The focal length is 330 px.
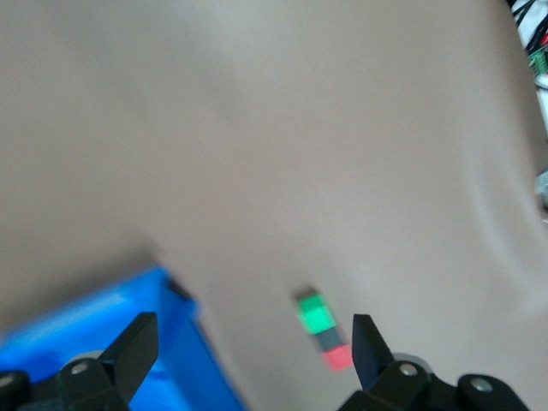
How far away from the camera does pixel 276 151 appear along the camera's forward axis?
44.2cm

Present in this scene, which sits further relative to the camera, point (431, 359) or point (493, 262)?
point (431, 359)

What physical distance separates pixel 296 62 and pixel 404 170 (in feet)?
0.658

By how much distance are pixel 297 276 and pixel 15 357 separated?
1.201 feet

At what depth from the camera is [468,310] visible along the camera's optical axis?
48.6cm

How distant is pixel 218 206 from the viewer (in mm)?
460

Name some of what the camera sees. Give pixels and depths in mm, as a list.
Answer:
- green cube [317, 314]: 491 mm
- bin wall [103, 330]: 498 mm

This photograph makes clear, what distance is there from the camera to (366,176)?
448 millimetres

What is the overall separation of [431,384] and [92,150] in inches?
18.69

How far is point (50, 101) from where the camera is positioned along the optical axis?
17.04 inches

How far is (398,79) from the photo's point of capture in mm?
419

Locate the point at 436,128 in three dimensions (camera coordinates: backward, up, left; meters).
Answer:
(-0.431, 0.106, -0.209)

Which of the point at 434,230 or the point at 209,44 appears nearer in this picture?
the point at 209,44

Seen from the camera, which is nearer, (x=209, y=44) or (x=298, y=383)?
(x=209, y=44)

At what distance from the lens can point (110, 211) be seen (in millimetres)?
464

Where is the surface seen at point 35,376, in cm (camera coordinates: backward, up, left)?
(-43.5, -22.1, 31.8)

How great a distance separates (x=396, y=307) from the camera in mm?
488

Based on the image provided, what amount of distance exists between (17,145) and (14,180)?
4.8 cm
